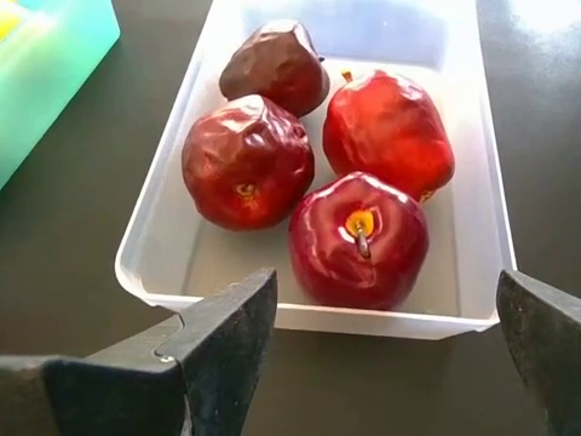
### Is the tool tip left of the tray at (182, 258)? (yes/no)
no

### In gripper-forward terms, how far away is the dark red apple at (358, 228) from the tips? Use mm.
It's 70 mm.

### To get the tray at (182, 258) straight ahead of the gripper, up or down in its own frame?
In the end effector's frame, pointing straight at the tray at (182, 258) requires the gripper to move down.

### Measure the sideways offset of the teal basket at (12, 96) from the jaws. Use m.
For the teal basket at (12, 96): 0.226 m to the left.

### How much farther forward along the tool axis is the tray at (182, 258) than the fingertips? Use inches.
4.8 in.

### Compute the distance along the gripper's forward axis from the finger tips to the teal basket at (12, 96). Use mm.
Still 169 mm.

